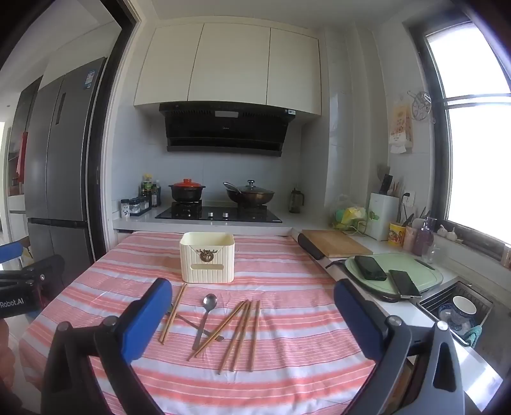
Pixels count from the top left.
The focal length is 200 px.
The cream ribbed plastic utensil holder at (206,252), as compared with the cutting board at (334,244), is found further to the left in the image.
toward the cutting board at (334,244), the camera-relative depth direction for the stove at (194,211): closer
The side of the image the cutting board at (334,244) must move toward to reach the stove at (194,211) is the left.
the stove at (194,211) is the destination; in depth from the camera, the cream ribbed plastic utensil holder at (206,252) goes farther
